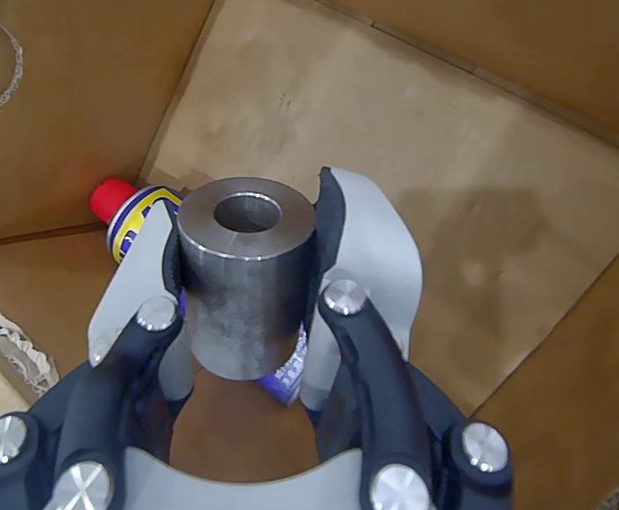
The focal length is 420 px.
Compute the depth difference, pixel column 474, row 187 minus pixel column 92, row 413. Report lengths in inches.
=> ~6.8 inches
What's the camera depth reading for the open cardboard box located at column 503, row 24 in inches?
=> ~5.8 inches
Which is the more faraway one, pixel column 46, row 184 or the steel cylinder located at column 248, row 287?
=> pixel column 46, row 184
What's the camera depth reading for pixel column 18, row 460 in inches?
=> ~2.6 inches
In this image, is pixel column 104, row 486 over 5.5 inches away from the camera?
=> no
What's the z-distance of pixel column 405, row 407 from the camera in inches?
=> ~2.9 inches
